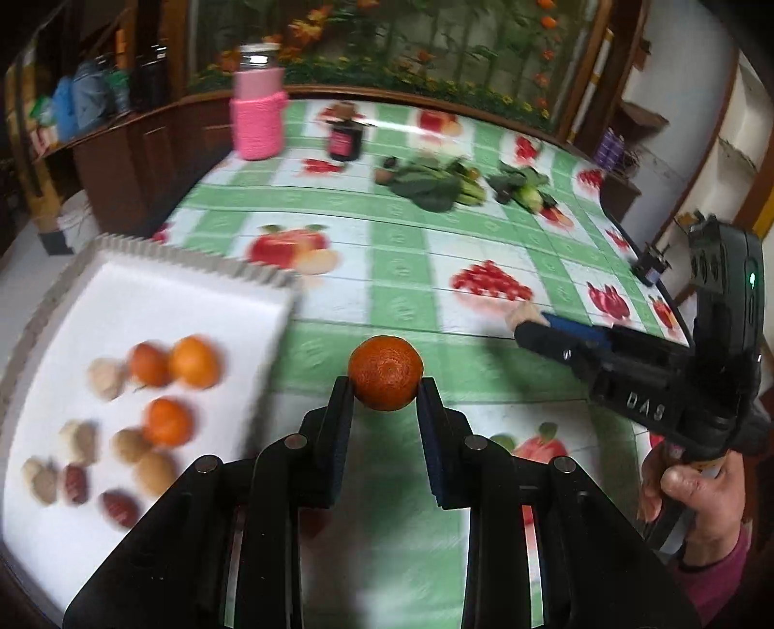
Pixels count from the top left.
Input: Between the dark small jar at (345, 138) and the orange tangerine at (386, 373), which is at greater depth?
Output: dark small jar
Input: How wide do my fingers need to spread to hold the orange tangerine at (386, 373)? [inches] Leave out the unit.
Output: 1.2
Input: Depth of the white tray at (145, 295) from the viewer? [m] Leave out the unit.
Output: 0.192
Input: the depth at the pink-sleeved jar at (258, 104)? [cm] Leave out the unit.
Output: 30.7
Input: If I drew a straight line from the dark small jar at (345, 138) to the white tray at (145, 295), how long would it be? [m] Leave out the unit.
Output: 0.337
